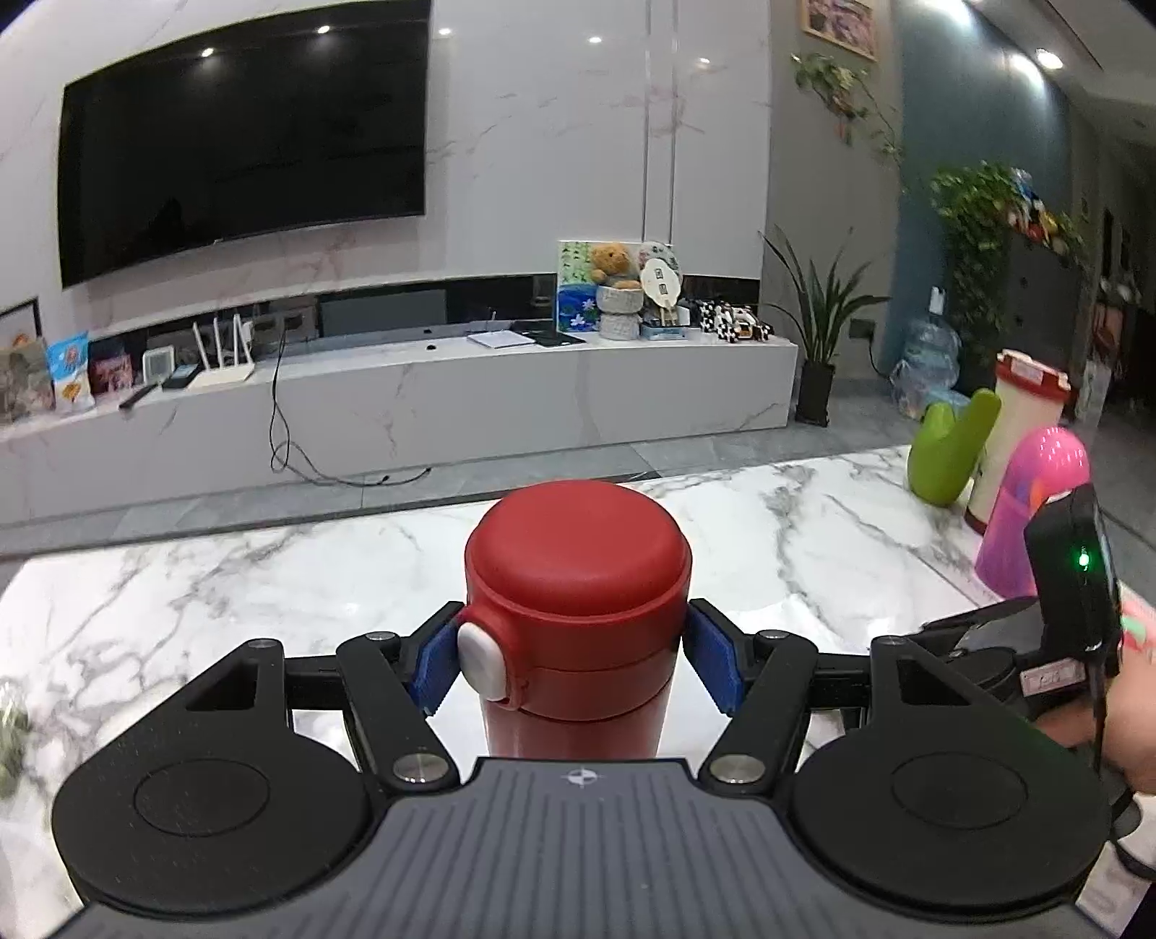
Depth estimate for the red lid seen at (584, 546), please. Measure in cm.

12.4 cm

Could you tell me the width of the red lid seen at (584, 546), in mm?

54 mm

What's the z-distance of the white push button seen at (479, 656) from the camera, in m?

0.122 m

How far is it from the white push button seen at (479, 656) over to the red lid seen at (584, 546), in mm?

36 mm

